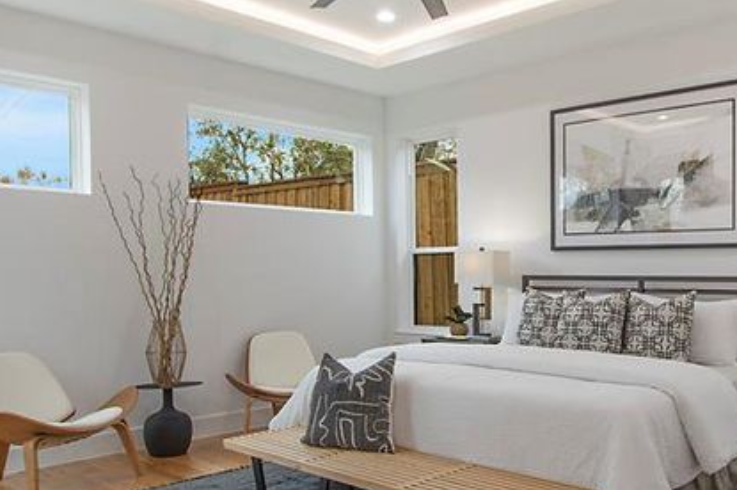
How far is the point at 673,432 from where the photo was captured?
2.96 m

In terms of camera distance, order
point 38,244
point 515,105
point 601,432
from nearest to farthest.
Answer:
1. point 601,432
2. point 38,244
3. point 515,105

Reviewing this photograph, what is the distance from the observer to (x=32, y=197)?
190 inches

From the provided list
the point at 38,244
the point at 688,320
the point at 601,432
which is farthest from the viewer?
the point at 38,244

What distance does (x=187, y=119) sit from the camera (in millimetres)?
5561

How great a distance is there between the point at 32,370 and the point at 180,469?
1008mm

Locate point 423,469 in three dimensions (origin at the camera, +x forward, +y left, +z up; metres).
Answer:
(3.02, -0.23, -0.92)

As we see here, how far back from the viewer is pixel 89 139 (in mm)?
5068

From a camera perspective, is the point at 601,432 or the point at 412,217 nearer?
the point at 601,432

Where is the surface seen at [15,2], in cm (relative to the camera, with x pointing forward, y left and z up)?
(467, 200, 138)

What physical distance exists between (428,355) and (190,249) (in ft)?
6.96

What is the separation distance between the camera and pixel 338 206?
6.61m

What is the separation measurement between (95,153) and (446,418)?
10.1ft

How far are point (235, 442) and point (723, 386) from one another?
2290mm

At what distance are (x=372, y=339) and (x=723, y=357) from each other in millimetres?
3292

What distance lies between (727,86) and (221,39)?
3303 mm

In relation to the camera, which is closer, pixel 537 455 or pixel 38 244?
pixel 537 455

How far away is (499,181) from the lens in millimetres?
5890

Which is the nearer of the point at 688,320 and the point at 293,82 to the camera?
the point at 688,320

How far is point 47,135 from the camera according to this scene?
5014 mm

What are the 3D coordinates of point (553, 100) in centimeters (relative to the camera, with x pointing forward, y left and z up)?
(554, -140, 107)

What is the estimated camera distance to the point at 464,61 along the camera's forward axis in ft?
18.5

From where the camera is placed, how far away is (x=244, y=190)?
589 centimetres
